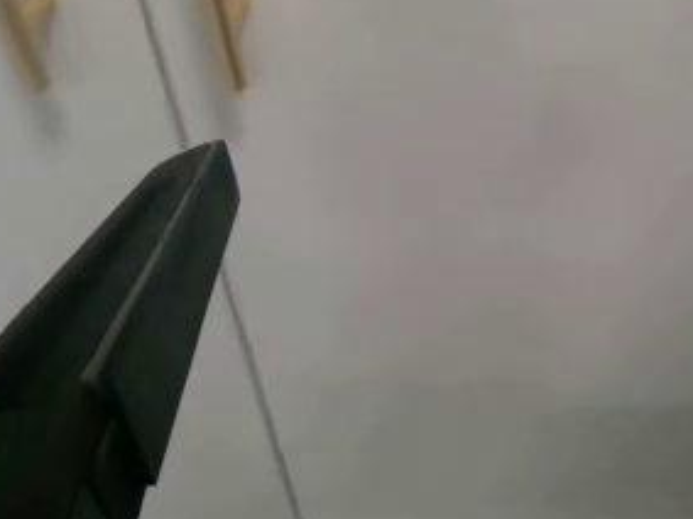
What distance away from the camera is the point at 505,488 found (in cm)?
55.1

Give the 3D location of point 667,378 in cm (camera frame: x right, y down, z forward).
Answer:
(18.5, 6.9, 44.3)

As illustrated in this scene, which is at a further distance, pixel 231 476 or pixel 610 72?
pixel 231 476

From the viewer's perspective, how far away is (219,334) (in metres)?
0.462

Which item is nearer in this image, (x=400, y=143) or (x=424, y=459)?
(x=400, y=143)

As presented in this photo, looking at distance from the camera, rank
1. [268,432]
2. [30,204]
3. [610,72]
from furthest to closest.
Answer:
1. [268,432]
2. [30,204]
3. [610,72]

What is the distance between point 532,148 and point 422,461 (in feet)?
0.891

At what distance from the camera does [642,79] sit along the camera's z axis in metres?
0.306

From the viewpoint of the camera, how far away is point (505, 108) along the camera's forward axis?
32.6 cm

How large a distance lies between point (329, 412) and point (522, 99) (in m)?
0.257

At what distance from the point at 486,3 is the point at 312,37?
70mm

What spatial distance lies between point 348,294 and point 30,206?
0.158 meters

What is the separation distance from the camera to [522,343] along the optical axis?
1.433 feet

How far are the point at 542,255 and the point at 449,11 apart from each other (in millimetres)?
141

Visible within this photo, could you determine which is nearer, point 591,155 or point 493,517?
point 591,155

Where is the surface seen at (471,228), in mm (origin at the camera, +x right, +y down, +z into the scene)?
(60, -15, 379)

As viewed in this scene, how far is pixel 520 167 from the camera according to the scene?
0.348m

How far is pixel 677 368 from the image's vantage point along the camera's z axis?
436mm

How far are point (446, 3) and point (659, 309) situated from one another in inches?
8.16

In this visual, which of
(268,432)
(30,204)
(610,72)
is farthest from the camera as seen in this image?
(268,432)

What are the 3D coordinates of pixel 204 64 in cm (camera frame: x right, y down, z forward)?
(-5.7, -8.0, 33.4)

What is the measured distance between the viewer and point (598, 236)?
14.63 inches

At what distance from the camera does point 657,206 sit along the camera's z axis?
13.88 inches
